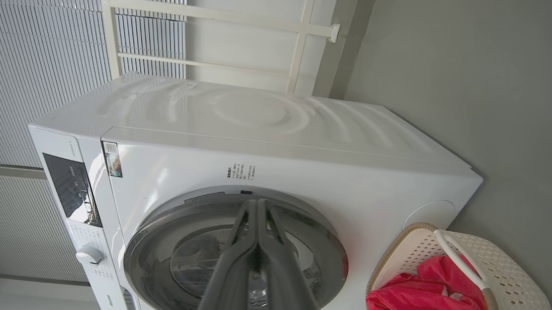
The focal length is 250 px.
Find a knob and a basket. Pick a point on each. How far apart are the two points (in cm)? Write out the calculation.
Knob: pixel (89, 256), depth ≈ 48.9 cm
Basket: pixel (410, 249), depth ≈ 48.8 cm
Offset across the image ≈ 64.6 cm
Depth offset = 48.9 − 48.8 = 0.1 cm
Total distance = √(offset across the image² + depth offset²) = √(64.6² + 0.1²) = 64.6 cm
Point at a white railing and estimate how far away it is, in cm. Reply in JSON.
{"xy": [302, 27], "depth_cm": 100.1}
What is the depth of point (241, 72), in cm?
115.8
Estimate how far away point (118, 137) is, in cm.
38.2
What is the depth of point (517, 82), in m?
0.40
